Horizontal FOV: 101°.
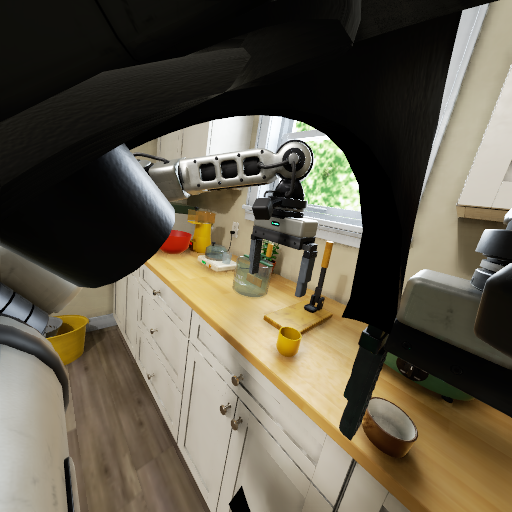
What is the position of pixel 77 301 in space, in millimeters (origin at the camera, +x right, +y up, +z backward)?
(-1469, -374, -1715)

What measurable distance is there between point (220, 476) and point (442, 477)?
745mm

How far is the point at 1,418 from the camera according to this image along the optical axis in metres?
0.078

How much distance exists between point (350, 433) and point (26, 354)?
0.695 ft

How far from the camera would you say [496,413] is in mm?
529

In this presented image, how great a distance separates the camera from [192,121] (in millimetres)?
69

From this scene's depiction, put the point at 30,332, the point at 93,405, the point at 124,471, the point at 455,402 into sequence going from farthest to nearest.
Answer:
the point at 93,405 > the point at 124,471 > the point at 455,402 > the point at 30,332

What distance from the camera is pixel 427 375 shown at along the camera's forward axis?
0.543m

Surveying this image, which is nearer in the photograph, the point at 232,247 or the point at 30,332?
the point at 30,332

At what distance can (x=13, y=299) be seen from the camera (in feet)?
0.578

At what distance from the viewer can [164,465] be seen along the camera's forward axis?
40.73 inches

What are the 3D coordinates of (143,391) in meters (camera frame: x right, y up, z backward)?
(-0.748, -0.901, -1.386)

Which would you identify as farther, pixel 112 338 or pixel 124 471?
pixel 112 338

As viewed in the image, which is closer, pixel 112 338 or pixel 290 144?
pixel 290 144

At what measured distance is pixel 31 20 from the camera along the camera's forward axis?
0.205 feet

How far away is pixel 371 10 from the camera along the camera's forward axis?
18 millimetres

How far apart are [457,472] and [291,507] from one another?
42.0 cm

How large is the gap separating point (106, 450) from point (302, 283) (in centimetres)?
143.3

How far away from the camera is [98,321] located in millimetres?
1855

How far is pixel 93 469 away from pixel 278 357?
1156 mm

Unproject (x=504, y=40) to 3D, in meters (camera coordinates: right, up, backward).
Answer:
(0.779, 0.675, -0.653)

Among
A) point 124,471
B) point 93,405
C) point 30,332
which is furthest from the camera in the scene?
point 93,405

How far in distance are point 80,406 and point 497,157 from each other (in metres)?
2.067
